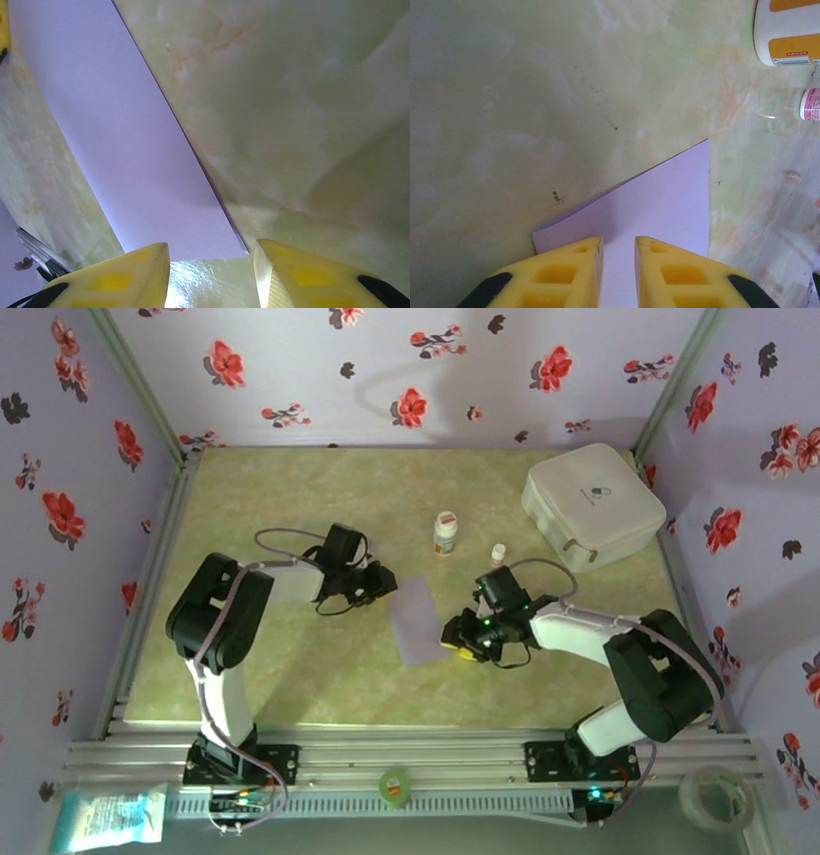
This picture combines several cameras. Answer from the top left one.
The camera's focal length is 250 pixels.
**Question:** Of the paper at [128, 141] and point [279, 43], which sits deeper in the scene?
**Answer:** the paper at [128, 141]

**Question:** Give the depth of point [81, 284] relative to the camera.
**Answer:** 6.3cm

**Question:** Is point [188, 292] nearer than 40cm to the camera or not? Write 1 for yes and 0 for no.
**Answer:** 1

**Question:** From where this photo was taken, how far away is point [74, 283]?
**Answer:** 6.4cm

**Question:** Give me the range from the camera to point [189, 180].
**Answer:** 10.9cm

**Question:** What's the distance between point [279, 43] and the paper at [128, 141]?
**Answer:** 8.8cm

